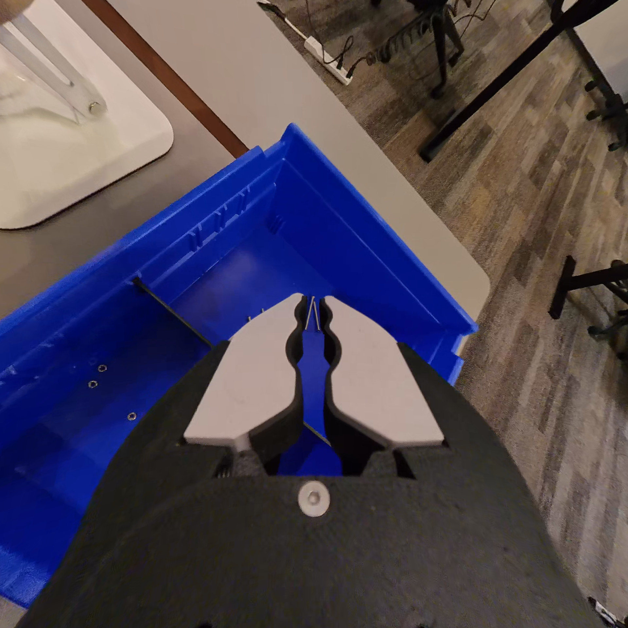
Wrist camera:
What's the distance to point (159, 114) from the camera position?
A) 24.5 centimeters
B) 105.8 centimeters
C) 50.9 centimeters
A
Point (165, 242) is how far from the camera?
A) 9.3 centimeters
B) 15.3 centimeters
B
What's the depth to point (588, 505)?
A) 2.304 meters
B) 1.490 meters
B
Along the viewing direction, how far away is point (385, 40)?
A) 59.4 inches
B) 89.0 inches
A
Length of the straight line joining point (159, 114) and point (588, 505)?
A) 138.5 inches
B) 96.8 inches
B
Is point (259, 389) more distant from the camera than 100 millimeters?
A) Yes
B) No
B
